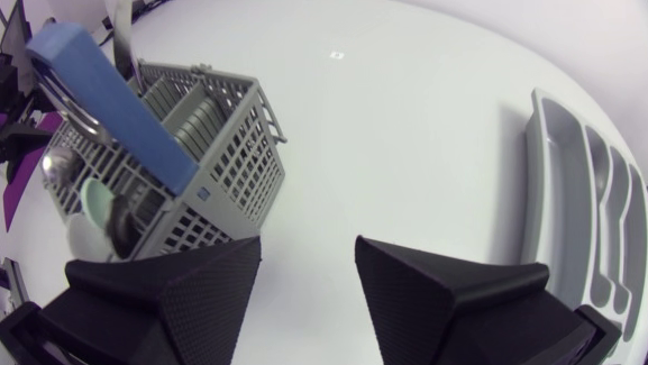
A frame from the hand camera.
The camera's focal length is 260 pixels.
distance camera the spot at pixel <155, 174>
about 92 millimetres
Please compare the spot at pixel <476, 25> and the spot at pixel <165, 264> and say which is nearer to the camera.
the spot at pixel <165, 264>
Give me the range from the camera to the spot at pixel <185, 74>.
about 165 millimetres
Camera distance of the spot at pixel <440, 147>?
about 252 millimetres
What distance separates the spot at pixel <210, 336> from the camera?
about 65 millimetres
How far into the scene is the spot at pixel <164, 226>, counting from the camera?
about 102 millimetres
